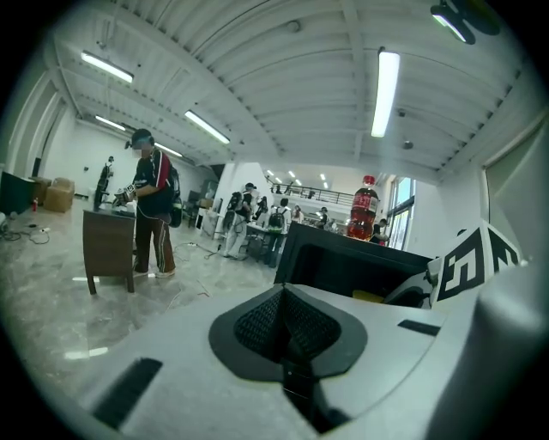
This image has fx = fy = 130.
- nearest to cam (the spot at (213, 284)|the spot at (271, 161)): spot at (213, 284)
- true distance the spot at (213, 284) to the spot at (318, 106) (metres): 2.89
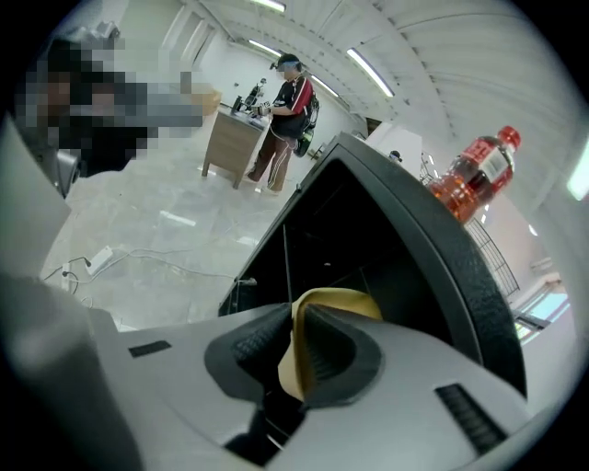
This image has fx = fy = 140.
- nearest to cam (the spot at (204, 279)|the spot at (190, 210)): spot at (204, 279)
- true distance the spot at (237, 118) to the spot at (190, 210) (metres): 0.96
